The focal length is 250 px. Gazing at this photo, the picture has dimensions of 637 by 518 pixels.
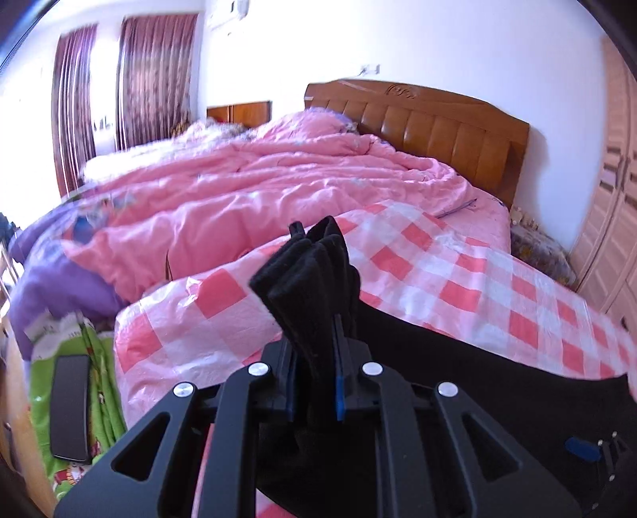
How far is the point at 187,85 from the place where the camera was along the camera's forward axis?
2.604 meters

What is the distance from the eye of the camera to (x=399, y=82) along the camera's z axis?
1.379 m

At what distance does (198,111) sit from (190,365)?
13.380ft

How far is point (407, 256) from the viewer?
37.1 cm

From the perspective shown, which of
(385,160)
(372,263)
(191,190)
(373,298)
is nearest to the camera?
(373,298)

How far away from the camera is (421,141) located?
4.479 ft

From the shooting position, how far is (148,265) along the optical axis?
33.3cm

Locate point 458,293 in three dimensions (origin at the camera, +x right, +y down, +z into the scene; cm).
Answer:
(19.5, 4.3, 30.0)

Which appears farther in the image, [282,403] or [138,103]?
[138,103]

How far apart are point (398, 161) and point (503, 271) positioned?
1.006 meters

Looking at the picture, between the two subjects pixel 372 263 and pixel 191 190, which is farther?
pixel 191 190

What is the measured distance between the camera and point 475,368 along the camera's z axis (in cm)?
18.8

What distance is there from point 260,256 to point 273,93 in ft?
8.230

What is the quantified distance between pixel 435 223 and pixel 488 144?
1.199 m

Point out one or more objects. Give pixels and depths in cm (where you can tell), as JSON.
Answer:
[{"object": "crumpled pink quilt", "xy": [259, 179], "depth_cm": 67.1}, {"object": "brown headboard", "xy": [438, 128], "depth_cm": 127.1}, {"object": "wardrobe", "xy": [613, 199]}, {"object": "green bag", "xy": [100, 379]}, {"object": "pants", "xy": [311, 271]}]

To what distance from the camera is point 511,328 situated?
9.61 inches

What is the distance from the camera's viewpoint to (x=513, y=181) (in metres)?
1.138

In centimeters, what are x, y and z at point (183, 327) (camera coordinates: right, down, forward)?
(-13.3, 6.4, 21.3)
